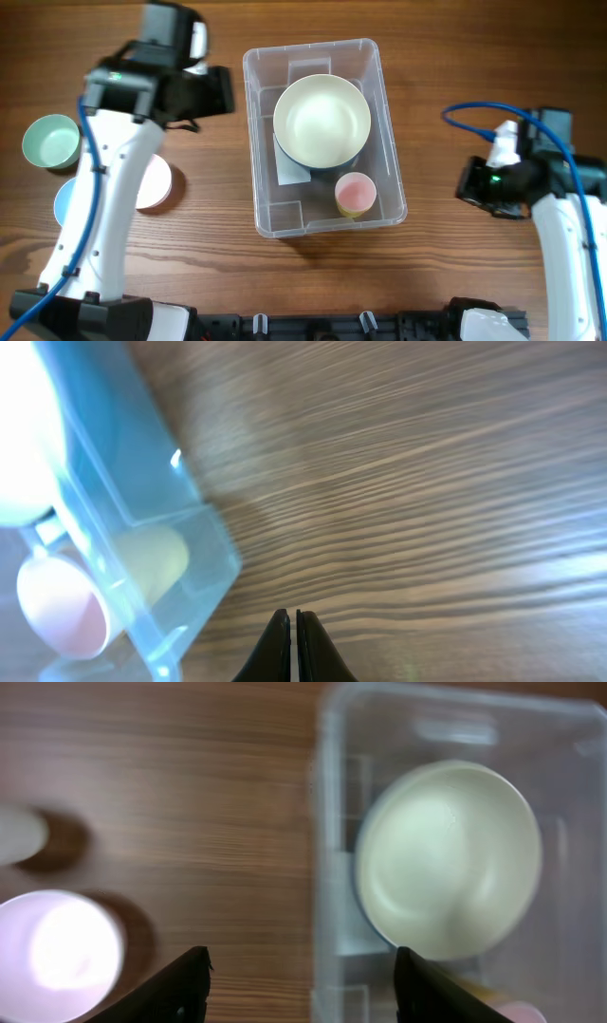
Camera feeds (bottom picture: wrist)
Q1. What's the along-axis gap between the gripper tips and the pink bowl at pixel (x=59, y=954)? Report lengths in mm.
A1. 160 mm

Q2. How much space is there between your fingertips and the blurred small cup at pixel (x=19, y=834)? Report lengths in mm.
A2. 304 mm

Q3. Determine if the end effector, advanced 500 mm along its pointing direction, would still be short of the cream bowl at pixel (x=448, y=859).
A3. no

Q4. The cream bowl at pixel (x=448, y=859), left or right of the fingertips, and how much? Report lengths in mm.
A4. right 167 mm

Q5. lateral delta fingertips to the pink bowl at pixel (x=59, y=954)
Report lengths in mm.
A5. left 248 mm

